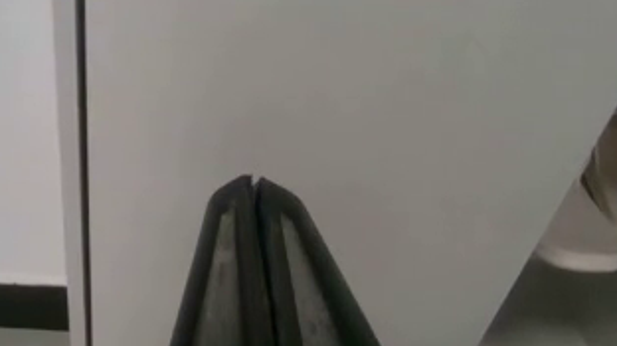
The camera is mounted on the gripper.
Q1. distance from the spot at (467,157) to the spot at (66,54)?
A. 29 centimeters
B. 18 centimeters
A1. B

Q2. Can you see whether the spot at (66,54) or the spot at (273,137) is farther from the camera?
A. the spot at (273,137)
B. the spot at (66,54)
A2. A

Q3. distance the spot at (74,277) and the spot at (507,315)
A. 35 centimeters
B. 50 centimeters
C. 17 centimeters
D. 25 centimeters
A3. B

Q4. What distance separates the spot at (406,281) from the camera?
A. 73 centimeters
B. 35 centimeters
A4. B

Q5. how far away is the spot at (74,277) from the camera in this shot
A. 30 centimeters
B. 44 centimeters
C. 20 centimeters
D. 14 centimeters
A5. A

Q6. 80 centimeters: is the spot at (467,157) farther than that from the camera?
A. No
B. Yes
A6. A

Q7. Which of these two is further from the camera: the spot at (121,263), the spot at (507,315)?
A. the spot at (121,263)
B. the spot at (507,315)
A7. B

